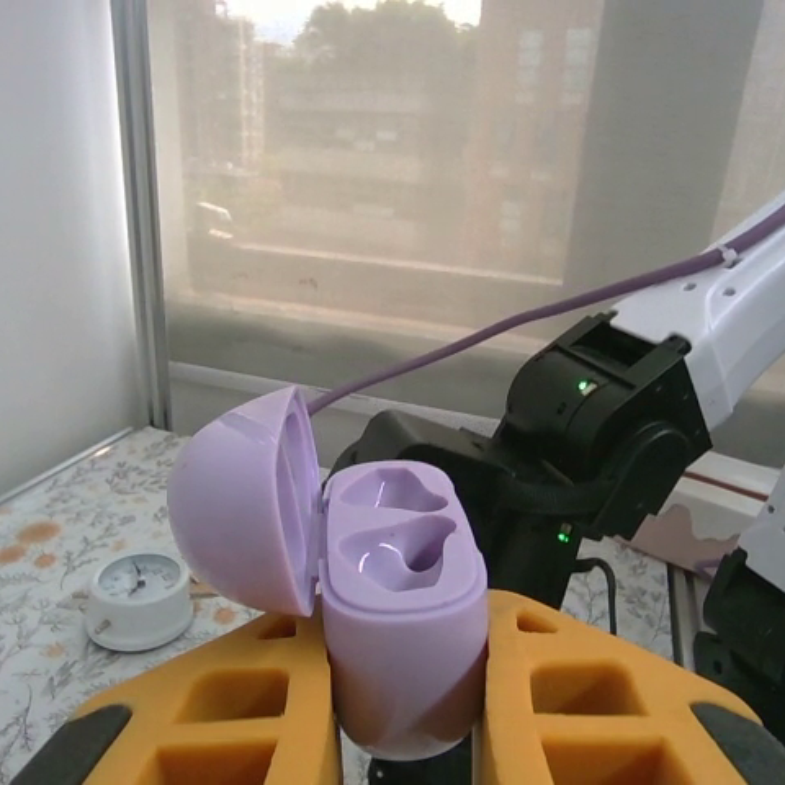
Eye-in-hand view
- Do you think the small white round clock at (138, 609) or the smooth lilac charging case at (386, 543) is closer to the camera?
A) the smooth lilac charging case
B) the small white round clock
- A
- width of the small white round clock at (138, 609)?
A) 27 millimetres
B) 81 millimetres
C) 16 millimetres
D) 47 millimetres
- B
